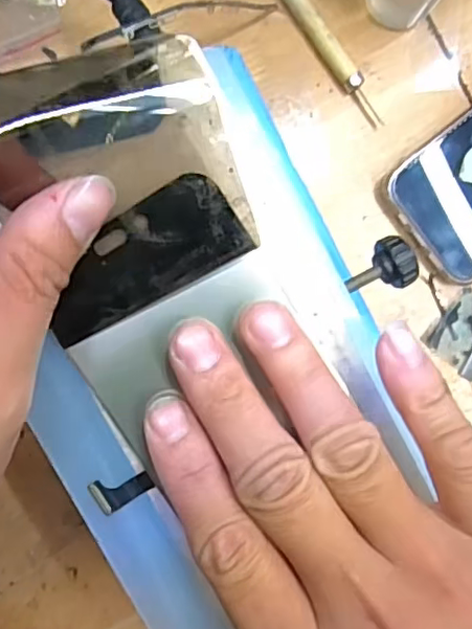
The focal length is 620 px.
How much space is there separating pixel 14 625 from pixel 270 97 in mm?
308

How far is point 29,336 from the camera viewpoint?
0.16 metres

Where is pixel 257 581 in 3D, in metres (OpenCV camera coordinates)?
(0.006, 0.073, 0.169)

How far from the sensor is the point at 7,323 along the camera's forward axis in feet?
0.50

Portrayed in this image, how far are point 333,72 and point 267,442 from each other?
0.23 m

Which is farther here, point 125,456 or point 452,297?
point 452,297

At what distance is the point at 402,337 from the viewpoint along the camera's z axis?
177 mm

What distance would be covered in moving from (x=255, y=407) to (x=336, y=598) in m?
0.06

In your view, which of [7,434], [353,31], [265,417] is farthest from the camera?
[353,31]

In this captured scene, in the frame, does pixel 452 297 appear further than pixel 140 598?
Yes

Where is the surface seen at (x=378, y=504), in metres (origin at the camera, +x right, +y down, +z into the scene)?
(0.039, 0.052, 0.169)

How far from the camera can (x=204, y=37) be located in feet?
1.05

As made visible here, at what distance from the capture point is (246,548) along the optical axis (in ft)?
0.56

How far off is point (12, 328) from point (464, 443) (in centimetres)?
12.2

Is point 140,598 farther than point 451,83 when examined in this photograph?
No

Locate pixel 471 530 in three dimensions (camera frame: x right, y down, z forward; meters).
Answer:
(0.064, 0.059, 0.168)

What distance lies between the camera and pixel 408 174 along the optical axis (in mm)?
323

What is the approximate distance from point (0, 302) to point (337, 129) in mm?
232

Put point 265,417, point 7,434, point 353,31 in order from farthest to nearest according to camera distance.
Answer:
point 353,31, point 265,417, point 7,434

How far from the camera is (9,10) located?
0.30 meters

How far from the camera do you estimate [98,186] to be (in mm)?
165

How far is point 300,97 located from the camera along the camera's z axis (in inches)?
12.92

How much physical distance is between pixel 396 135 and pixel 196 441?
0.23m
